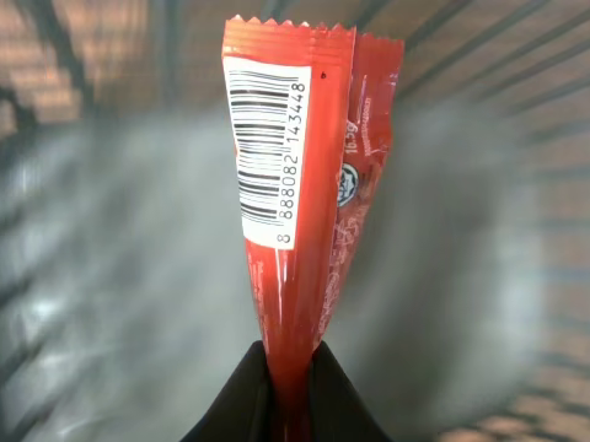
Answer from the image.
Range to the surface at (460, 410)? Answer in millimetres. The depth is 290 millimetres.
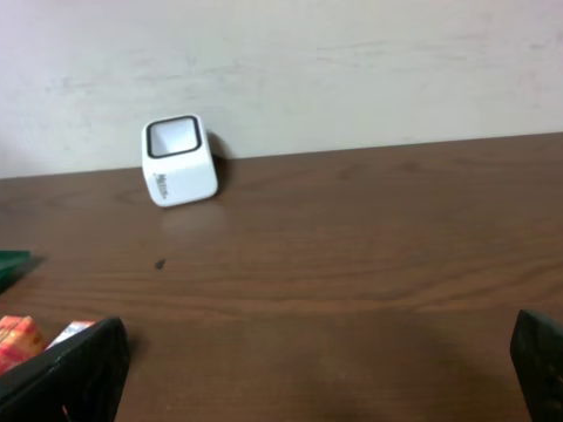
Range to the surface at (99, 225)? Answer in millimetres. The depth is 506 millimetres.
